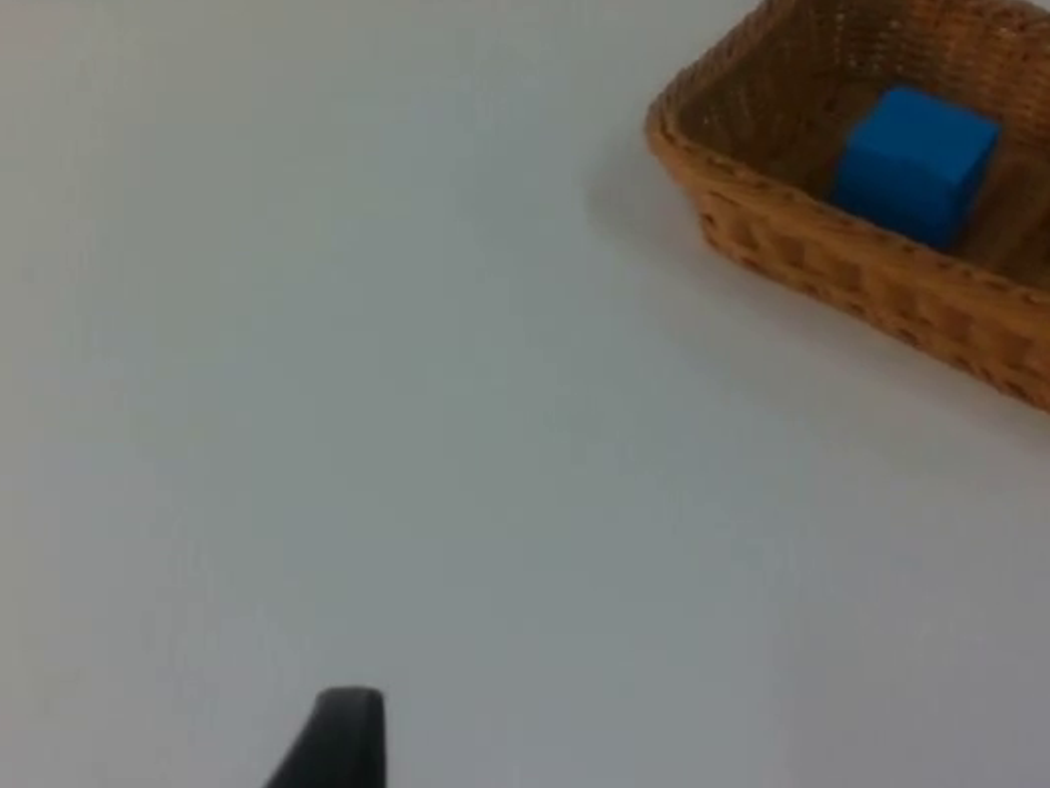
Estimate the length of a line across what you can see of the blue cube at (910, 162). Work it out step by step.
True size ≈ 5.9 cm
Endpoints: (848, 137), (976, 189)
Size in pixels = √((976 - 848)² + (189 - 137)²) = 138 px
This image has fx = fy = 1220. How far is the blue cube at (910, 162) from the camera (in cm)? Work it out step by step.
Distance = focal length · true size / size in pixels = 1220 · 5.9 / 138 = 52.2 cm
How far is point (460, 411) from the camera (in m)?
0.516
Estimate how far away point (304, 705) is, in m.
0.432
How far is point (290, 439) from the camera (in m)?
0.510
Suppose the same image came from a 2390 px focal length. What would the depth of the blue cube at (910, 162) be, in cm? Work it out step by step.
Distance = focal length · true size / size in pixels = 2390 · 5.9 / 138 = 102.2 cm
